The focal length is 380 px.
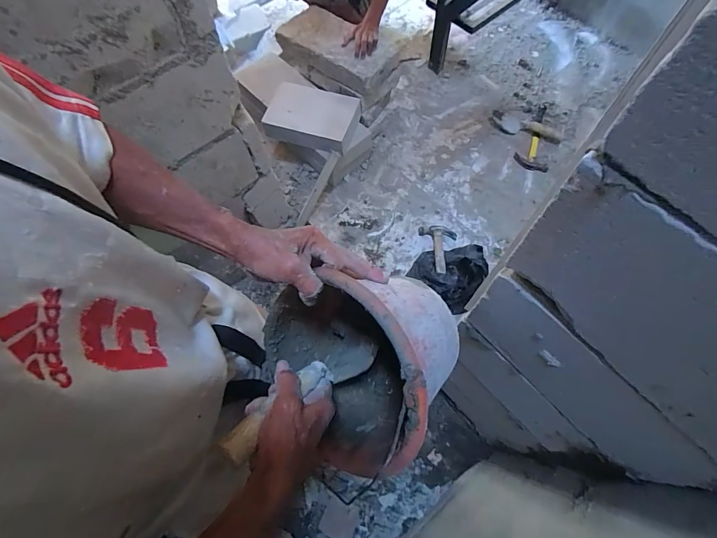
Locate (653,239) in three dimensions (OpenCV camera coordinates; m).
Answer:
(0.204, -0.020, 0.260)

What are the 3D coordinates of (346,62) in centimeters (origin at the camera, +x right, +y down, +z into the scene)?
(-4.2, -71.6, 131.0)

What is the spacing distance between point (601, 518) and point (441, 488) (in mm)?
753

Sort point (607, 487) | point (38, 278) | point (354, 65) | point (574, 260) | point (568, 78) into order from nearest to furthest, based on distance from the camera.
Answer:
point (38, 278) → point (574, 260) → point (607, 487) → point (354, 65) → point (568, 78)

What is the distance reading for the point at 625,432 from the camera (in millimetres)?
464

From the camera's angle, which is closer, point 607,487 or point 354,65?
point 607,487

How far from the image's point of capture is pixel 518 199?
1.43m

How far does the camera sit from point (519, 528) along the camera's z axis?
0.67 m

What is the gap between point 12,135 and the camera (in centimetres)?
21.2

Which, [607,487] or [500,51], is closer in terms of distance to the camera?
[607,487]

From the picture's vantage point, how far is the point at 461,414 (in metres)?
1.18

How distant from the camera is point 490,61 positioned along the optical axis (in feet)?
5.74

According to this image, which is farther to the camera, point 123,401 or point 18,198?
point 123,401

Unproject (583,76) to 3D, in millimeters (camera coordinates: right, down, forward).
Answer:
(1032, -886, 1732)

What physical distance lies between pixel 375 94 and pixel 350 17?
34.3 centimetres

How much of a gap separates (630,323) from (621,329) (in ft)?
0.05

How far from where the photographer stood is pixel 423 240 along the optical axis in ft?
4.55

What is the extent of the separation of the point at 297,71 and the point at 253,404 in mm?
1483

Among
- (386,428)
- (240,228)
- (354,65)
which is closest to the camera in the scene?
(240,228)

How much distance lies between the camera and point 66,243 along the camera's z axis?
8.64 inches

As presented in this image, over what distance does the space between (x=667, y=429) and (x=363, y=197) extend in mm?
1218

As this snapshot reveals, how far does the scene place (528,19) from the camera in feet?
6.06

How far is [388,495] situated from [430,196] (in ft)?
3.44
